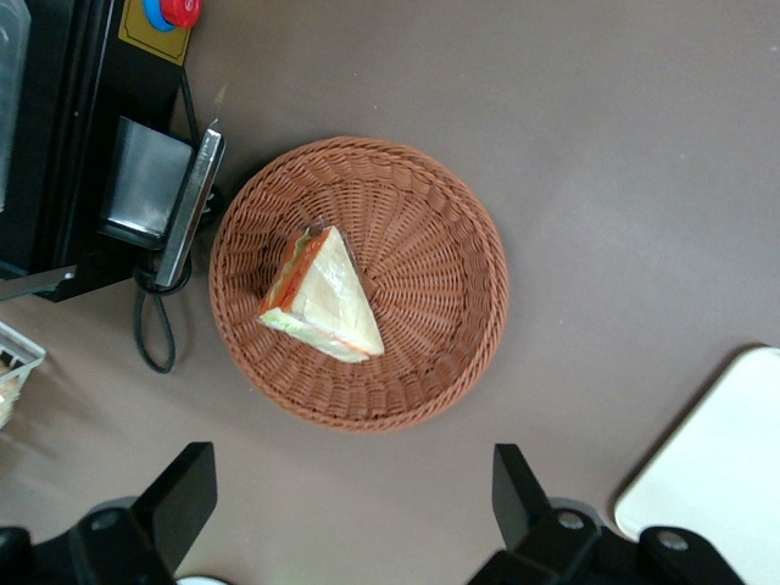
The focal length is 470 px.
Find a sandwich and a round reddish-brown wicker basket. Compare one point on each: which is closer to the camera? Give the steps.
Sandwich: pixel (321, 296), depth ≈ 41.3 cm
Round reddish-brown wicker basket: pixel (451, 232), depth ≈ 47.4 cm
Compare the depths: 41.3 < 47.4
Closer to the camera: sandwich
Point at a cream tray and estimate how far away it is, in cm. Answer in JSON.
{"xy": [719, 483], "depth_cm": 52.6}
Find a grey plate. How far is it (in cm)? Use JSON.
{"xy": [149, 190], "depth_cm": 45.1}
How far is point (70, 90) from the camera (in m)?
0.358
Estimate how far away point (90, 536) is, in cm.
9.8
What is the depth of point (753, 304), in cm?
47.8
